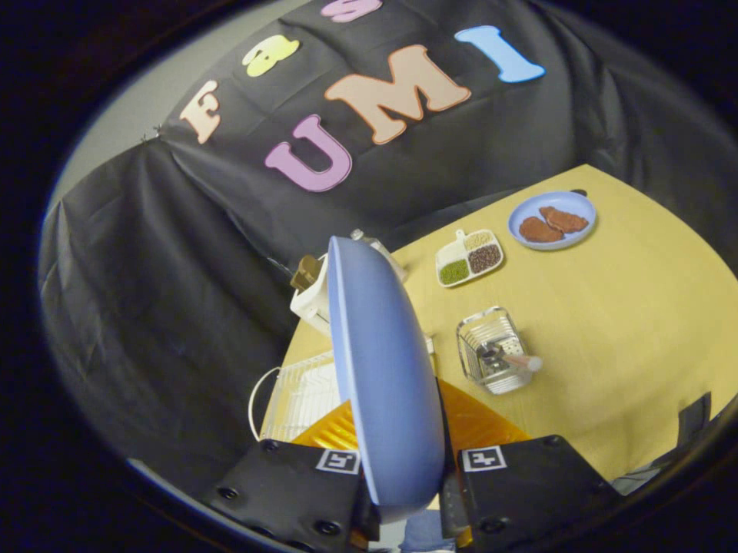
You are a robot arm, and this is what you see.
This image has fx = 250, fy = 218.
the point at x=380, y=349 camera range: 8.4 cm.
estimated depth of the point at x=262, y=293: 102.8 cm.
depth of the point at x=260, y=196: 95.2 cm.
the point at x=586, y=172 depth estimate: 45.3 cm.
the point at x=552, y=359 depth value: 27.6 cm.
distance camera to the point at x=473, y=132: 61.3 cm.
depth to the point at x=383, y=223: 98.5 cm.
the point at x=586, y=172 distance from the point at x=383, y=223: 77.2 cm.
